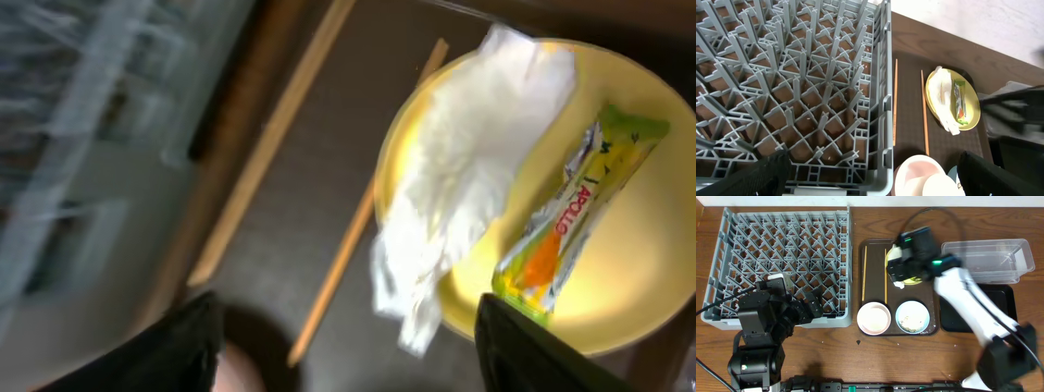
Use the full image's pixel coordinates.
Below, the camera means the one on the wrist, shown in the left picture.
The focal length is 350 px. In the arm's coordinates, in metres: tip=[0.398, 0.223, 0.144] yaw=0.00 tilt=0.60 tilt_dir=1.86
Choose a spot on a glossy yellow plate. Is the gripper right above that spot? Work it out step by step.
Glossy yellow plate: at (653, 262)
Going straight down, the gripper lands at: (383, 282)
Gap right in the picture ~ 0.150 m
Gap up in the picture ~ 0.013 m
Picture right, in the arm's axes = (cos(yaw), sin(yaw)) = (cos(0.00), sin(0.00)) = (1.000, 0.000)
Picture up, in the arm's axes = (-sin(yaw), cos(yaw)) = (0.000, 1.000)
Move = gap right * picture right + gap up * picture up = 0.150 * (1.000, 0.000) + 0.013 * (0.000, 1.000) = (0.150, 0.013) m
New position = tip + move = (0.398, 0.223) + (0.150, 0.013) = (0.548, 0.236) m
Length of the move = sqrt(0.150**2 + 0.013**2) = 0.151 m
Lined up (within 0.02 m)? 0.151 >= 0.02, so no
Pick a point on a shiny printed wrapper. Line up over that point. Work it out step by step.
Shiny printed wrapper: at (560, 222)
Going straight down, the gripper lands at: (383, 282)
Gap right in the picture ~ 0.101 m
Gap up in the picture ~ 0.035 m
Picture right, in the arm's axes = (cos(yaw), sin(yaw)) = (cos(0.00), sin(0.00)) = (1.000, 0.000)
Picture up, in the arm's axes = (-sin(yaw), cos(yaw)) = (0.000, 1.000)
Move = gap right * picture right + gap up * picture up = 0.101 * (1.000, 0.000) + 0.035 * (0.000, 1.000) = (0.101, 0.035) m
New position = tip + move = (0.398, 0.223) + (0.101, 0.035) = (0.499, 0.258) m
Length of the move = sqrt(0.101**2 + 0.035**2) = 0.107 m
Lined up already (within 0.02 m)? 0.107 >= 0.02, so no
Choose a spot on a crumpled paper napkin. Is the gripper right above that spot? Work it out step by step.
Crumpled paper napkin: at (468, 186)
Going straight down, the gripper lands at: (383, 282)
Gap right in the picture ~ 0.051 m
Gap up in the picture ~ 0.057 m
Picture right, in the arm's axes = (cos(yaw), sin(yaw)) = (cos(0.00), sin(0.00)) = (1.000, 0.000)
Picture up, in the arm's axes = (-sin(yaw), cos(yaw)) = (0.000, 1.000)
Move = gap right * picture right + gap up * picture up = 0.051 * (1.000, 0.000) + 0.057 * (0.000, 1.000) = (0.051, 0.057) m
New position = tip + move = (0.398, 0.223) + (0.051, 0.057) = (0.449, 0.280) m
Length of the move = sqrt(0.051**2 + 0.057**2) = 0.076 m
Lined up (within 0.02 m)? 0.076 >= 0.02, so no
